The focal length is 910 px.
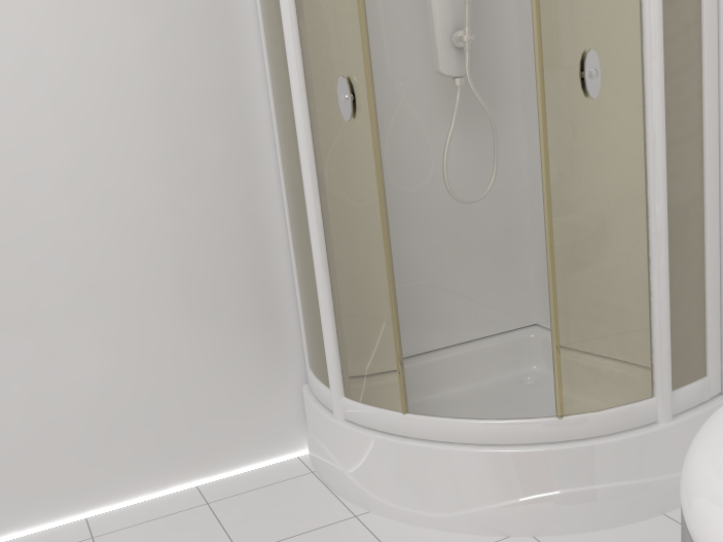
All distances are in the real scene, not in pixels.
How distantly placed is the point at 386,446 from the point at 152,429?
75 centimetres

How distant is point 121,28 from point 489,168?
1.22 metres

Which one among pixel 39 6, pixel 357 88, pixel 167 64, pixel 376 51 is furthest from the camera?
pixel 376 51

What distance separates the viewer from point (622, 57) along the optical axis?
2079 mm

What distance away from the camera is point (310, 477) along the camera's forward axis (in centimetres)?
275

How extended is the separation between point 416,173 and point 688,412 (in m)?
1.10

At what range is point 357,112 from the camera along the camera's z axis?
2223mm

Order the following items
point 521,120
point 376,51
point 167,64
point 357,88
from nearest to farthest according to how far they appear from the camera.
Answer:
point 357,88
point 167,64
point 376,51
point 521,120

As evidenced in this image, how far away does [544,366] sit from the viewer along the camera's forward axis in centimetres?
310

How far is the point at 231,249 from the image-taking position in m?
2.72

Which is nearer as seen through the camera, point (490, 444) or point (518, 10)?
point (490, 444)

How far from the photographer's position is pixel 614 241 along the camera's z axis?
7.10 ft

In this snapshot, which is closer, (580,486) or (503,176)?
(580,486)

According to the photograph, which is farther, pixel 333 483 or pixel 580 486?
pixel 333 483

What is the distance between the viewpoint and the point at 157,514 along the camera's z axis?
104 inches

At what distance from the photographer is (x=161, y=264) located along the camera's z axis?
2.64 metres

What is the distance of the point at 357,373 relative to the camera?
2.46 m

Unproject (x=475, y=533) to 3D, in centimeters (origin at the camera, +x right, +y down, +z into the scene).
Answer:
(29, 67, 232)

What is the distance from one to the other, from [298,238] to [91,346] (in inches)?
26.3

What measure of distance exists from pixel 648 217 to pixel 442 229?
2.94 feet

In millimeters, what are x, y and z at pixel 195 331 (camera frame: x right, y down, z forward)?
(-494, 181, 2720)

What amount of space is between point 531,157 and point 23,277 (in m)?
1.62

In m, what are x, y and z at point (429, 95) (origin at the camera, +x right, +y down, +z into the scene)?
(0.21, -0.55, 2.87)
